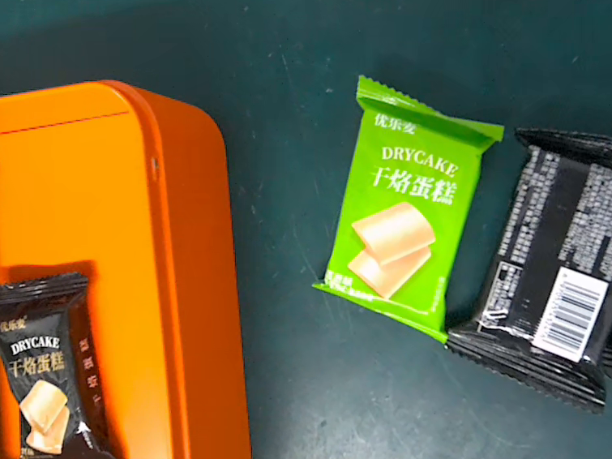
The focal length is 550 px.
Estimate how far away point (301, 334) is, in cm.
22.6
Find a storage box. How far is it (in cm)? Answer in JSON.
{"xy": [109, 157], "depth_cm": 25.4}
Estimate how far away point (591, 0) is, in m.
0.191
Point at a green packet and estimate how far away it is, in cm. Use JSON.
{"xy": [411, 188], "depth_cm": 19.7}
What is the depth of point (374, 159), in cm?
20.1
